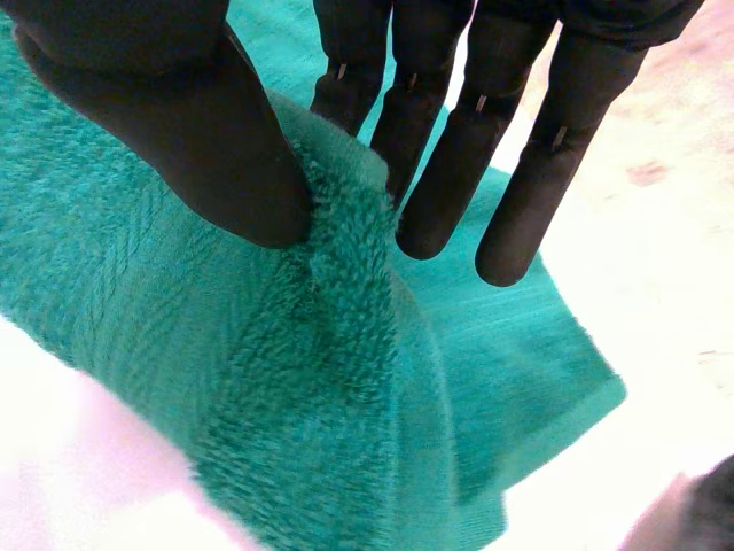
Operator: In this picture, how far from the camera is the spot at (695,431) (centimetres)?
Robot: The spot at (695,431) sits about 37.3 cm away.
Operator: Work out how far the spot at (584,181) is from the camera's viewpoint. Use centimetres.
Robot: That's 52.2 cm.
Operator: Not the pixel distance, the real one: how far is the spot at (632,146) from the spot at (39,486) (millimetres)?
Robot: My estimate is 561 mm.
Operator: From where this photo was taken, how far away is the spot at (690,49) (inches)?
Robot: The camera is 17.4 in from the spot at (690,49).
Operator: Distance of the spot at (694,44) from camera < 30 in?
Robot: Yes.
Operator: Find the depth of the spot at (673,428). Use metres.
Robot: It's roughly 0.344 m from the lens.
